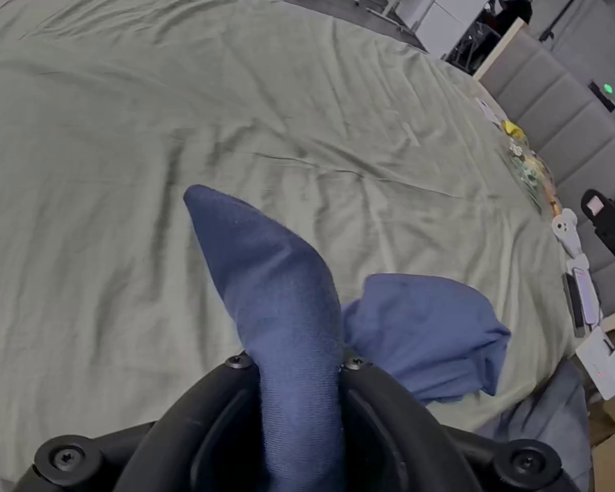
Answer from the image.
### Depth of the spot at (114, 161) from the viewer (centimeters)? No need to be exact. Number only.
27

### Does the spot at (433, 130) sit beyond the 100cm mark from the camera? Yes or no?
No.

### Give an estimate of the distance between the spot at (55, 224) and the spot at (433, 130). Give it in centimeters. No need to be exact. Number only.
70

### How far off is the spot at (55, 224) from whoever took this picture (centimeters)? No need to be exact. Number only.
22

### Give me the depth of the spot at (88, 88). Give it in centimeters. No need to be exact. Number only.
30

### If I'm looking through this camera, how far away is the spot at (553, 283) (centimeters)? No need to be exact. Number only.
52

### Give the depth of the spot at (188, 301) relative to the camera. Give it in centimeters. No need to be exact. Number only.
25

